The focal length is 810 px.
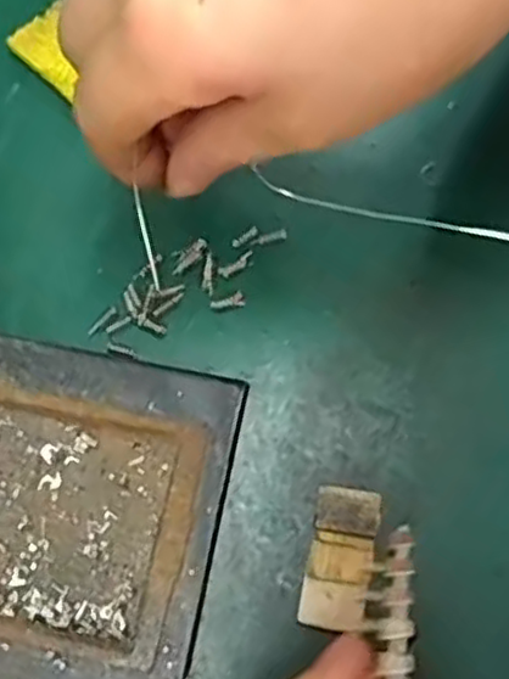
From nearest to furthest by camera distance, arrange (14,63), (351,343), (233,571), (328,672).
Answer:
(328,672) → (233,571) → (351,343) → (14,63)

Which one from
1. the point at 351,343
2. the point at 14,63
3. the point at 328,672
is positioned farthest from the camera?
the point at 14,63

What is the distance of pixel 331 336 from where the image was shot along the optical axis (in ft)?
0.83

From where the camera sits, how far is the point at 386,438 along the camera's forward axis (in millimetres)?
241

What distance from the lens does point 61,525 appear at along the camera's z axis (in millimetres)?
229

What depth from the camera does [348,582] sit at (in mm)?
223

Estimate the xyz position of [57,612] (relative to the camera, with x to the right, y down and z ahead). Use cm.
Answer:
(-5.5, 7.7, 21.8)

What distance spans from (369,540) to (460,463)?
0.123 feet

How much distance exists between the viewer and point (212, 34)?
170mm

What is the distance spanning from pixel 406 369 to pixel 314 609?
0.253 ft

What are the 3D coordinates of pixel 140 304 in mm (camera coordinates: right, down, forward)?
(-36, -11, 254)

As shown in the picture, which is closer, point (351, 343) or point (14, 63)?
point (351, 343)

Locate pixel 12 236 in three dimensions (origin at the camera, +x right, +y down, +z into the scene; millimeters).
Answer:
(-80, -34, 266)

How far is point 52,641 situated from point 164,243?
126 mm

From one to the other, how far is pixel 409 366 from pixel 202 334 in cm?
6.4

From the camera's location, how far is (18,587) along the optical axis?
222mm

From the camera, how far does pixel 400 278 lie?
256 mm

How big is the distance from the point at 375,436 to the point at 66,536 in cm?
9.6

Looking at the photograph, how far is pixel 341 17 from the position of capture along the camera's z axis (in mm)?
166

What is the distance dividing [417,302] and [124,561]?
118 mm

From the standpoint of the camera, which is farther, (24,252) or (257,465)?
(24,252)

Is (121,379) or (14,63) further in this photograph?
(14,63)

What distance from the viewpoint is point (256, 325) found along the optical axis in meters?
0.25
